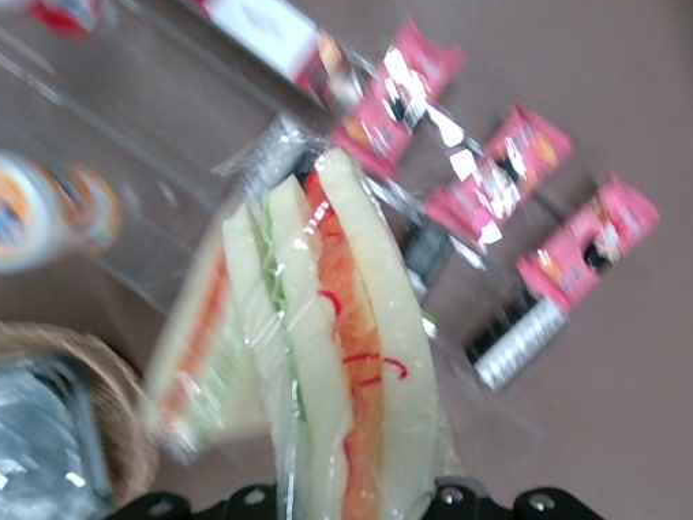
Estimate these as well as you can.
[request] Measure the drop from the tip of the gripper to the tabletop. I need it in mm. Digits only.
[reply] 355
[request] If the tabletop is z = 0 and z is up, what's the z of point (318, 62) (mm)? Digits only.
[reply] 111
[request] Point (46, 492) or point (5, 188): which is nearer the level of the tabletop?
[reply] point (46, 492)
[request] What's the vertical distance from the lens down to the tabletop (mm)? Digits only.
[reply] 503
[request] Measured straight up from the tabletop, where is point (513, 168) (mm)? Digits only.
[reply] 66
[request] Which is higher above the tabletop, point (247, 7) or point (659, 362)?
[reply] point (247, 7)
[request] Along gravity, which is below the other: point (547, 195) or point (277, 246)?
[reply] point (547, 195)
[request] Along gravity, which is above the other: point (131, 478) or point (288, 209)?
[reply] point (288, 209)
